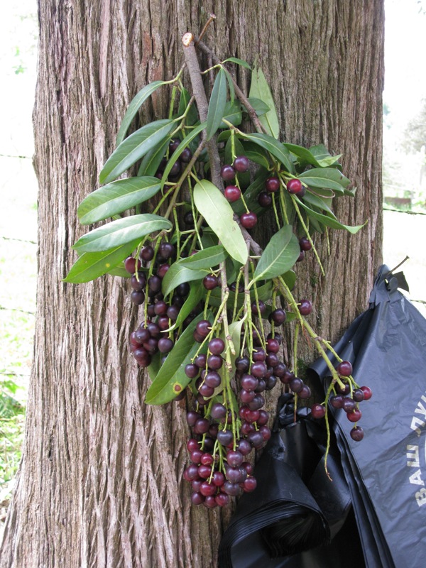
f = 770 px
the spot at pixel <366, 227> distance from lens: 98.2 centimetres
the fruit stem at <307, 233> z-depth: 79.3 centimetres
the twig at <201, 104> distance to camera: 80.2 centimetres
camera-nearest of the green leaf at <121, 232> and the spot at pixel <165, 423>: the green leaf at <121, 232>
